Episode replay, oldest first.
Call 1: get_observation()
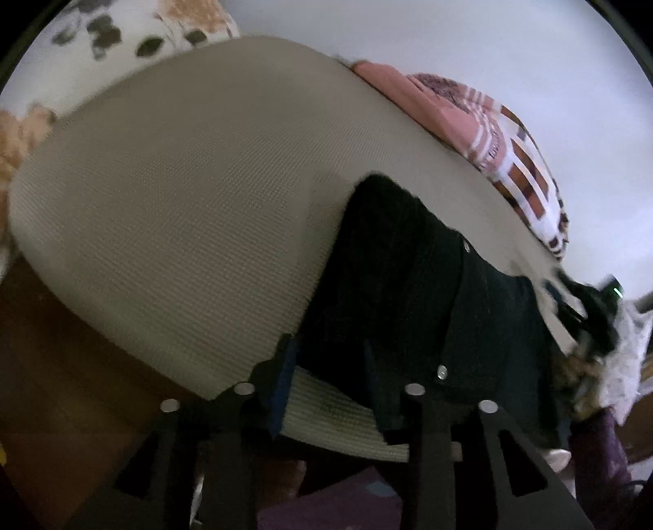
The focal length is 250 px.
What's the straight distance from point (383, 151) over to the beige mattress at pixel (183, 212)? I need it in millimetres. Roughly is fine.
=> 219
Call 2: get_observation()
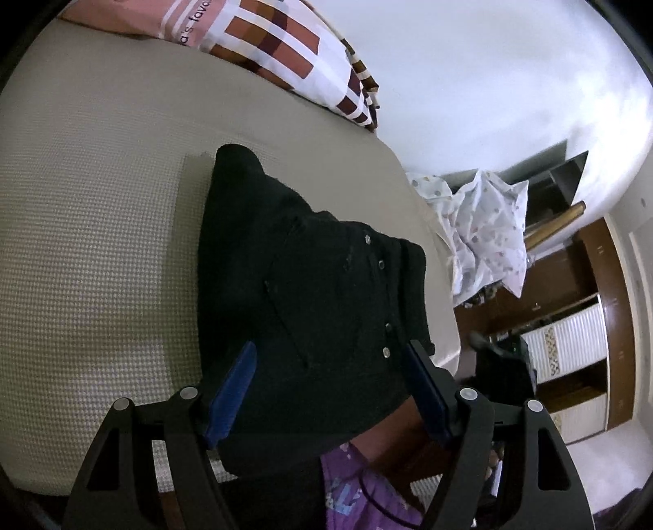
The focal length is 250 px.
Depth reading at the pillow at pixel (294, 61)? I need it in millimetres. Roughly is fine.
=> 262
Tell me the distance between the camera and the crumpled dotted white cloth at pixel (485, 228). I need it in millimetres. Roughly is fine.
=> 801
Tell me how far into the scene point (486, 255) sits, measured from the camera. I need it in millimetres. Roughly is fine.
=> 804
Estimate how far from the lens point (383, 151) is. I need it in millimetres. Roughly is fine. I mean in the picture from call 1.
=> 255
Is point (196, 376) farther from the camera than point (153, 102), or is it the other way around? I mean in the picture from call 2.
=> point (153, 102)
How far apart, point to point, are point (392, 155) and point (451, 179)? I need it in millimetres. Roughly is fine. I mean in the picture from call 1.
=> 113
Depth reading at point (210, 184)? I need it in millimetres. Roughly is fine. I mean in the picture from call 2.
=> 159
